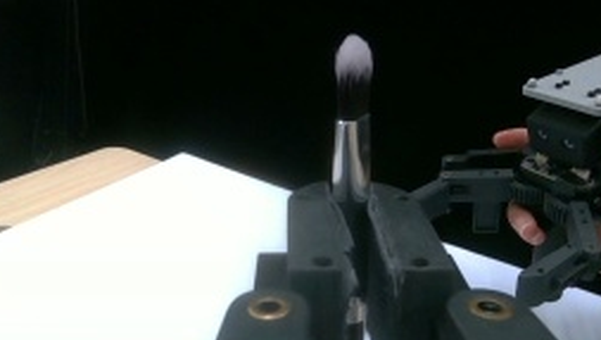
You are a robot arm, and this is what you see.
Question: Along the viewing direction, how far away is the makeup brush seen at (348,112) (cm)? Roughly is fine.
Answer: The depth is 10 centimetres.

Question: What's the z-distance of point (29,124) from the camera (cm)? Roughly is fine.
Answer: Around 137 centimetres.

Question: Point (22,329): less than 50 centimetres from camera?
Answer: yes

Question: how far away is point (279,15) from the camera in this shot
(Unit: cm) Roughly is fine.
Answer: I'd estimate 127 centimetres.

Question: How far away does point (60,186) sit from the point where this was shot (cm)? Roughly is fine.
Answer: Roughly 54 centimetres from the viewpoint.

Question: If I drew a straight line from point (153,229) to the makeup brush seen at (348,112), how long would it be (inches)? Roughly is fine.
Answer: I get 15 inches.

